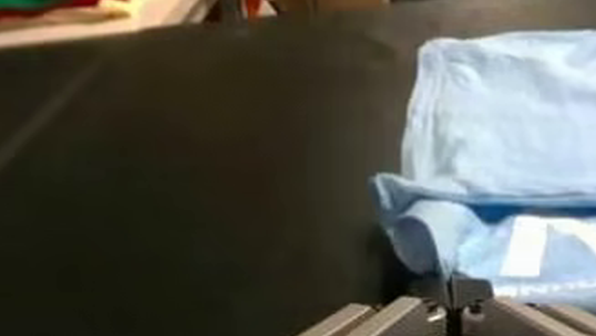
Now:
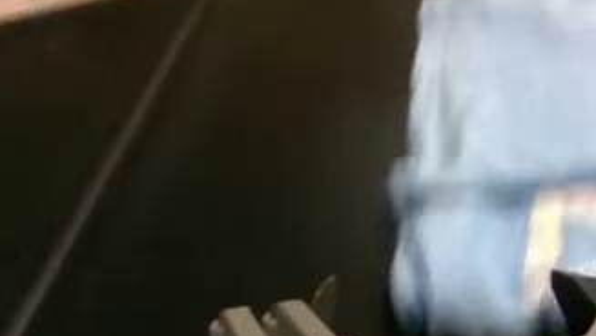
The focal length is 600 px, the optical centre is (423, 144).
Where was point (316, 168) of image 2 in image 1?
[170, 301]
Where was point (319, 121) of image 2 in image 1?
[193, 231]
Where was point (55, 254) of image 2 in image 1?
out of view
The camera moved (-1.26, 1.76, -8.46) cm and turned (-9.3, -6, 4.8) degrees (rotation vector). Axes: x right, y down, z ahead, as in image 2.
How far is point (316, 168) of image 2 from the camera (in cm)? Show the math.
Match in image 1: (170, 301)
Lens distortion: small
With the camera's turn undone = (170, 301) rotated by (9.3, 6, -4.8) degrees = (256, 213)
Disparity in x = 256 − 316 = -60 px
Pixels from centre = 256 − 423 = -167 px
Depth = (focal length × move right − pixels from centre × move ahead) / disparity = (600 × (-1.26) − (-167) × (-8.46)) / (-60) = (-756 − 1412.82) / (-60) = -2168.82 / (-60) = 36.1 cm
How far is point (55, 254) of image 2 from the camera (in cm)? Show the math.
Match in image 1: out of view, so can't triangulate
Estimated depth ≈ 35.4 cm
